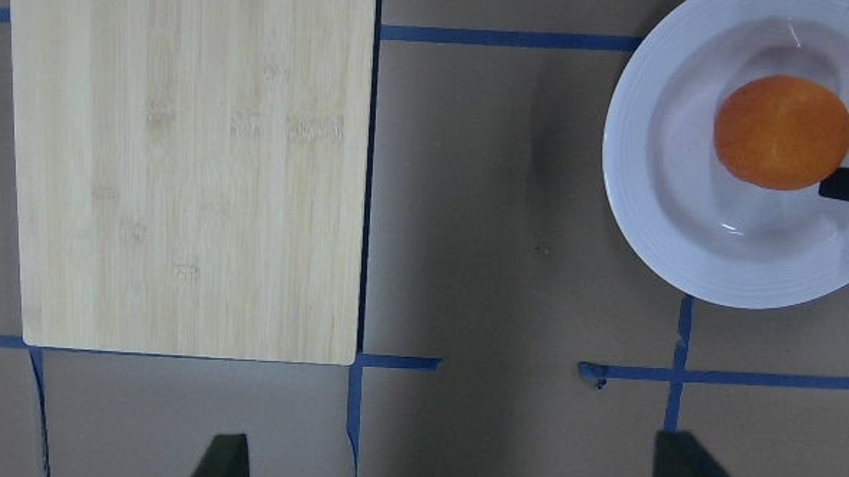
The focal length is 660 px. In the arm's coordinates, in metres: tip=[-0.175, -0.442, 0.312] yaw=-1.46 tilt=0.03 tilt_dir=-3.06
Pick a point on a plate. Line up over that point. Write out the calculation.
Plate: at (736, 244)
Going straight down, the gripper lands at: (414, 226)
Error right in the image ≈ 0.223 m
Error up in the image ≈ -0.015 m
Image right, in the arm's axes = (cos(yaw), sin(yaw)) = (cos(-1.46), sin(-1.46)) = (0.111, -0.994)
Image up, in the arm's axes = (-sin(yaw), cos(yaw)) = (0.994, 0.111)
Move = error right × image right + error up × image up = 0.223 × (0.111, -0.994) + (-0.015) × (0.994, 0.111) = (0.010, -0.223) m
New position = tip + move = (-0.175, -0.442) + (0.010, -0.223) = (-0.165, -0.665) m
Length of the move = √(0.010² + (-0.223)²) = 0.223 m
Lined up before moving (within 0.02 m)? 0.223 ≥ 0.02, so no
